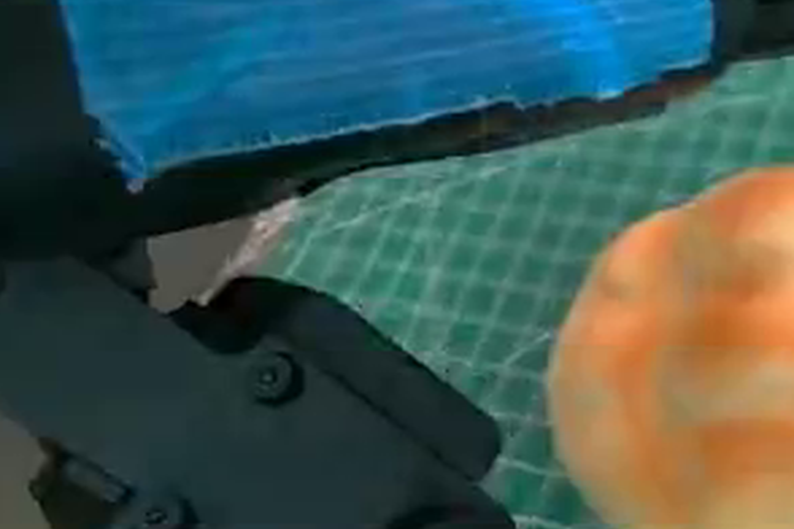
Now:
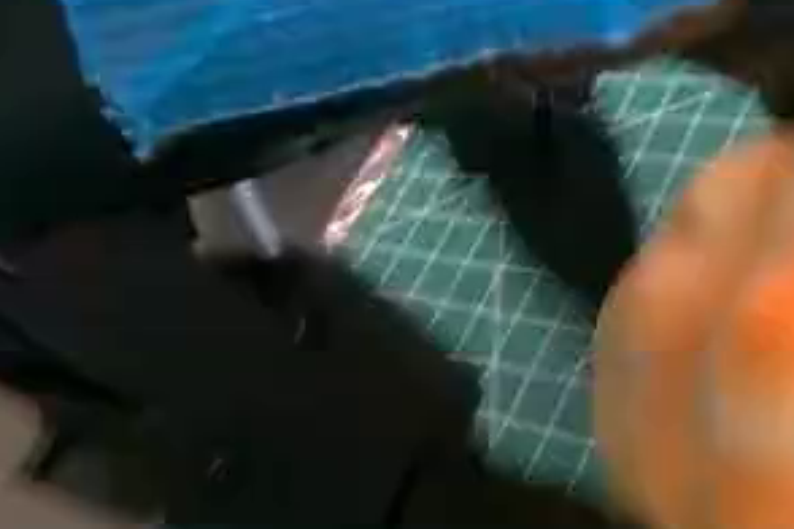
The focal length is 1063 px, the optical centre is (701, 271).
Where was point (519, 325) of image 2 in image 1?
[451, 323]
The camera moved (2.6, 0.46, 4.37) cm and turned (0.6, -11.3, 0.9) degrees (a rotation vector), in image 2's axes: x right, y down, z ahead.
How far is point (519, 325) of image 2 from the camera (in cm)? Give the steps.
Match in image 1: (451, 323)
Lens distortion: small
Without the rotation = (451, 323) rotated by (-0.6, 11.3, -0.9) degrees = (666, 335)
Parallax in x = 666 - 519 = 147 px
Pixels from centre = 666 - 701 = -35 px
Depth = (focal length * move right - pixels from centre * move ahead) / parallax = (1063 * 2.6 - (-35) * 4.37) / 147 = (2763.8 - (-152.95)) / 147 = 2916.75 / 147 = 19.8 cm
